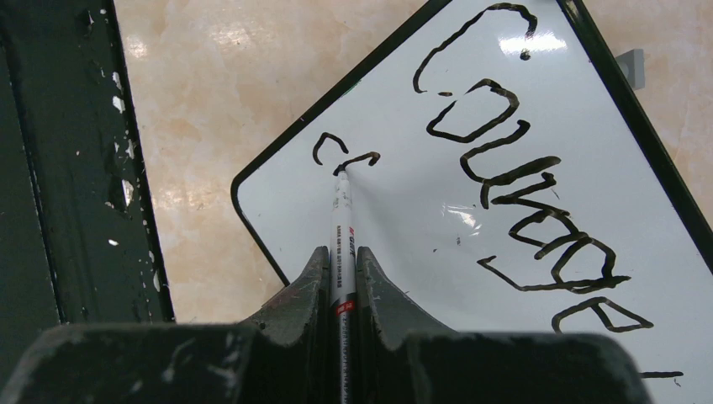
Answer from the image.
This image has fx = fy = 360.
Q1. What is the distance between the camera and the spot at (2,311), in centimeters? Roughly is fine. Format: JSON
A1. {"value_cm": 23}

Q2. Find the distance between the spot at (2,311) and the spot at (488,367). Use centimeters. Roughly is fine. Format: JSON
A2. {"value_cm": 32}

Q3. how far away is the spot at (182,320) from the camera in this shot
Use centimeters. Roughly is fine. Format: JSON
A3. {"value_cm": 26}

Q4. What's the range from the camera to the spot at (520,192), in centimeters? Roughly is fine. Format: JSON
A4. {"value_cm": 14}

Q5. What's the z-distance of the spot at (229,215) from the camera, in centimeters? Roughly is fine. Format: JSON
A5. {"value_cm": 26}

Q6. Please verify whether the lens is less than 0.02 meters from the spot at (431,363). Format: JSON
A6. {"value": false}

